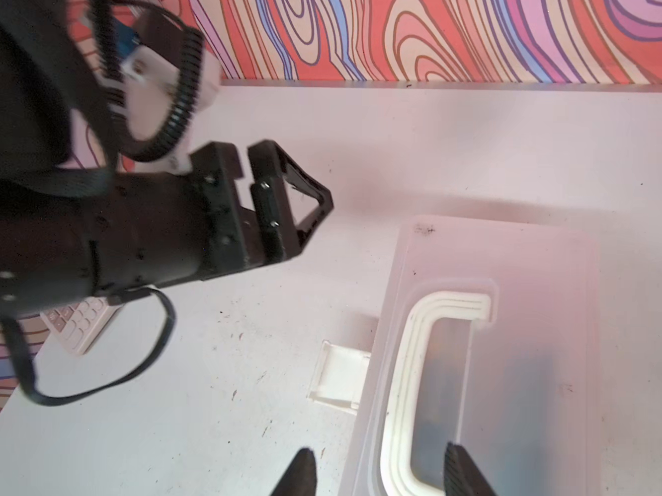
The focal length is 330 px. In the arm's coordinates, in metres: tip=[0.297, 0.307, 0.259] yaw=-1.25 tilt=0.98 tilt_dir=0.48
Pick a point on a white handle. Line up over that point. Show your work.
White handle: at (414, 390)
Spot straight below the gripper: (420, 463)
Gap right in the image ~ 0.000 m
Gap up in the image ~ 0.038 m
Image right, in the arm's axes = (cos(yaw), sin(yaw)) = (cos(-1.25), sin(-1.25)) = (0.315, -0.949)
Image up, in the arm's axes = (-sin(yaw), cos(yaw)) = (0.949, 0.315)
Move = gap right * image right + gap up * image up = 0.000 * (0.315, -0.949) + 0.038 * (0.949, 0.315) = (0.036, 0.012) m
Target = tip + move = (0.297, 0.307) + (0.036, 0.012) = (0.333, 0.319) m
Distance to move = sqrt(0.036**2 + 0.012**2) = 0.038 m
Already lined up (within 0.02 m)? 0.038 >= 0.02, so no
